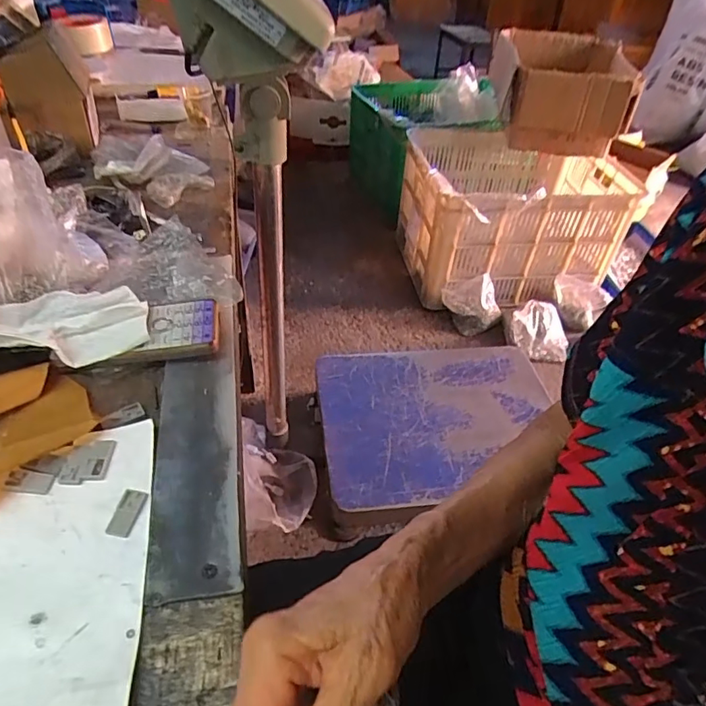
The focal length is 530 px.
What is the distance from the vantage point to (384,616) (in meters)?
0.21

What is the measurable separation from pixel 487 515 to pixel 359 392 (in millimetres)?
880

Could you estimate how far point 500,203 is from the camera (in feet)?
4.49

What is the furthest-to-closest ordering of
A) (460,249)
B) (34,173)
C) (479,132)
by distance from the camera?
(479,132)
(460,249)
(34,173)

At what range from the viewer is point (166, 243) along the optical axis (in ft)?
1.57

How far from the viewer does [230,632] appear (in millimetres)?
276

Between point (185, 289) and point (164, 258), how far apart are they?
0.03 m

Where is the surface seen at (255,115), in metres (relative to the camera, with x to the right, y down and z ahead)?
(-0.117, -0.286, 0.642)

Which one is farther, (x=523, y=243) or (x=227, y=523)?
(x=523, y=243)

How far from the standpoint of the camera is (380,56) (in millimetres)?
2550

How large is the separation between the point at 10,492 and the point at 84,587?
87 millimetres

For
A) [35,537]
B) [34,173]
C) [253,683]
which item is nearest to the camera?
[253,683]

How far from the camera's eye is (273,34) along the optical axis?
62.3 centimetres

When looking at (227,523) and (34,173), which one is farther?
(34,173)

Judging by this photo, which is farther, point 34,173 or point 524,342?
point 524,342

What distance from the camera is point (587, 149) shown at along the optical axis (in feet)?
5.22

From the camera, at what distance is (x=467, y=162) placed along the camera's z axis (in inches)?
68.30

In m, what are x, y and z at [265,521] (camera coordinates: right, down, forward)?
(-0.160, 0.309, 0.972)

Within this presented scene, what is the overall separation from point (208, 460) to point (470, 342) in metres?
1.26

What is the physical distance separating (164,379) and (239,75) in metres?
0.35

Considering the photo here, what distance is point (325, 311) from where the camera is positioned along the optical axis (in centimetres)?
161.6

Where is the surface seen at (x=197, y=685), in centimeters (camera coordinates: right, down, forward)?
(-7.6, 16.2, 25.7)

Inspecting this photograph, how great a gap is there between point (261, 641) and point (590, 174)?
1825 millimetres
